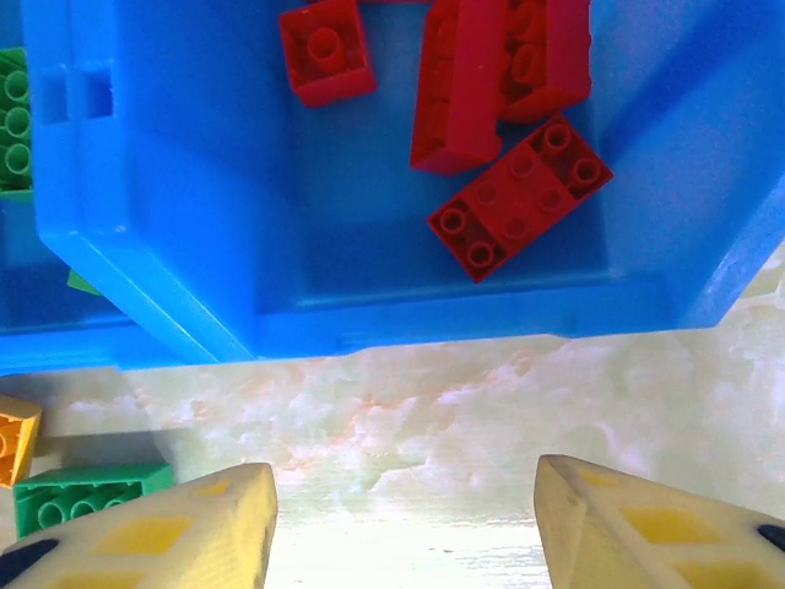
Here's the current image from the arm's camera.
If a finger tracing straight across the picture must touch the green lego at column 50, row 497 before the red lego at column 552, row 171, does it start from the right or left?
left
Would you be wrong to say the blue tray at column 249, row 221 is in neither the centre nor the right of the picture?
no
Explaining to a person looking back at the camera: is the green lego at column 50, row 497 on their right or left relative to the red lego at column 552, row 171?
right
